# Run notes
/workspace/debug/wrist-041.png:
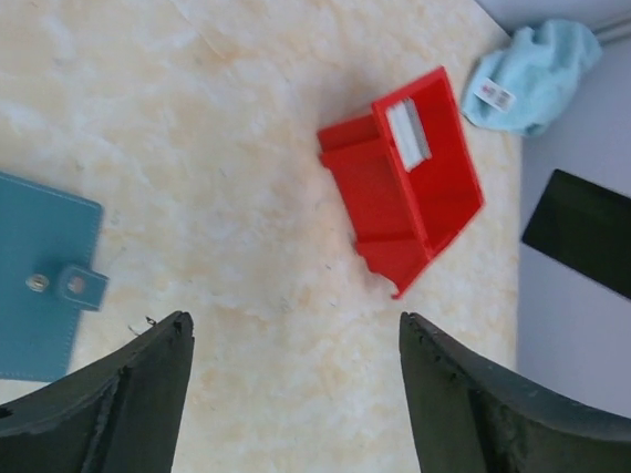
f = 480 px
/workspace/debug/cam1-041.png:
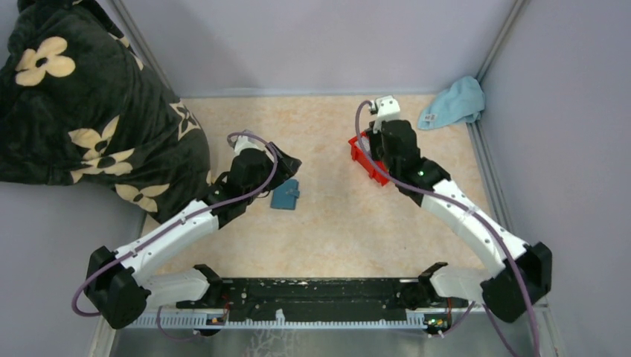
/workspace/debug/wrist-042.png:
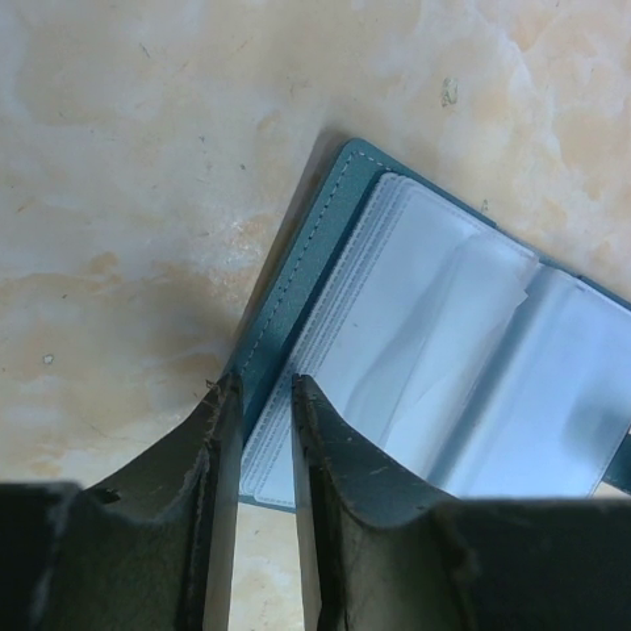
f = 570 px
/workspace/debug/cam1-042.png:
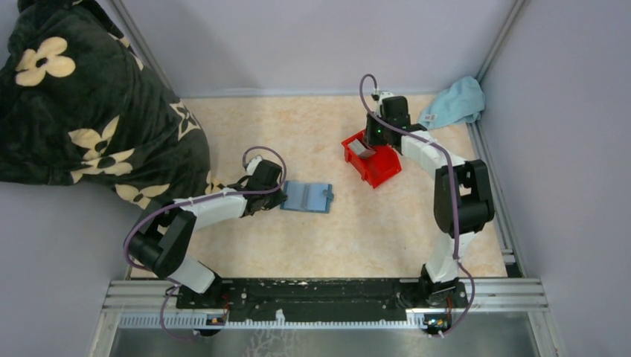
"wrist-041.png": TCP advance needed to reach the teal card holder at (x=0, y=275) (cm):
7.1
